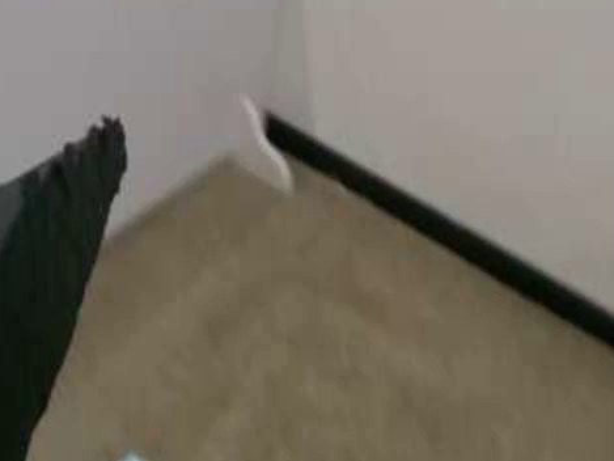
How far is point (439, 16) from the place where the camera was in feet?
3.801

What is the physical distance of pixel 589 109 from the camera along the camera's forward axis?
106.6 cm

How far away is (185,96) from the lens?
3.715 ft

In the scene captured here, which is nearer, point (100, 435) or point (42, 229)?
point (42, 229)

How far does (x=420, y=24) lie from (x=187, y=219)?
0.513m

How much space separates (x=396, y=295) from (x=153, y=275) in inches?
16.40

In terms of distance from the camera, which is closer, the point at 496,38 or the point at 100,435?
the point at 100,435

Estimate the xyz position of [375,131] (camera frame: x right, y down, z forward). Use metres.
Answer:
(0.140, -0.155, 1.293)

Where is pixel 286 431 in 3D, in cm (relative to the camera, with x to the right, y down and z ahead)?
(-2.7, 20.2, 89.0)

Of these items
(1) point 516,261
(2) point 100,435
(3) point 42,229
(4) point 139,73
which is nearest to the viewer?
(3) point 42,229

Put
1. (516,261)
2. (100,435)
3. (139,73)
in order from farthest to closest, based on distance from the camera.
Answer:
(516,261) > (139,73) > (100,435)

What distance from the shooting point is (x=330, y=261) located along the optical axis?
117.4 centimetres

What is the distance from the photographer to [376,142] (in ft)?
4.267

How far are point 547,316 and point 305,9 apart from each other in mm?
659

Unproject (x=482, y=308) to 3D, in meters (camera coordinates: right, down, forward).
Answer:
(0.321, 0.104, 1.165)

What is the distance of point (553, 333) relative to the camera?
1150 mm

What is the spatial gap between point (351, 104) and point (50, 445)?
2.471 ft

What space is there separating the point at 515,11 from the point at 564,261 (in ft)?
1.181

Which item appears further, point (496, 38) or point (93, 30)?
point (496, 38)

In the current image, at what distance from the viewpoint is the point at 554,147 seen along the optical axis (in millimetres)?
1115

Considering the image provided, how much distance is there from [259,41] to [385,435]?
0.666m

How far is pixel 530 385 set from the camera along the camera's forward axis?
1.049m

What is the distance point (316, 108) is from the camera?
4.442ft
